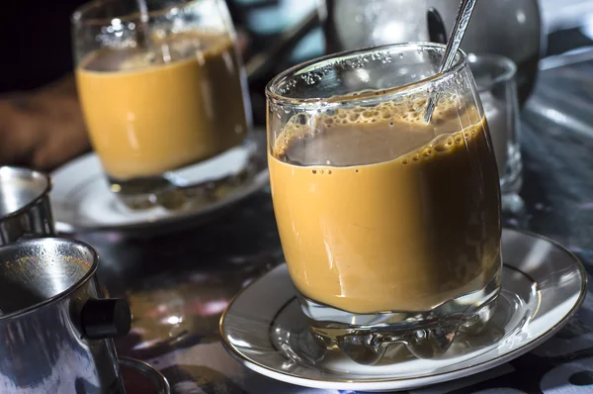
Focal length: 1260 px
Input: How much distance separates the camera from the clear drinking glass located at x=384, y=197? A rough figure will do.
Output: Around 0.39 meters.
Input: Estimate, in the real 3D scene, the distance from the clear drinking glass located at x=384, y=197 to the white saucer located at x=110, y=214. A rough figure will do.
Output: Around 0.22 meters.
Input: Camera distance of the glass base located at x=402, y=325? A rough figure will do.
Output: Around 0.40 meters.
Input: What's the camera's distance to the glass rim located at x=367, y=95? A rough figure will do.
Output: Around 0.37 meters.
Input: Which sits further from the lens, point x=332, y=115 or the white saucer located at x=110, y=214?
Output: The white saucer located at x=110, y=214.
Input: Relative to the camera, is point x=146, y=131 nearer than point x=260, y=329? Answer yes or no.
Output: No.
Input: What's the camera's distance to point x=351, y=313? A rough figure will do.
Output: Around 0.40 meters.
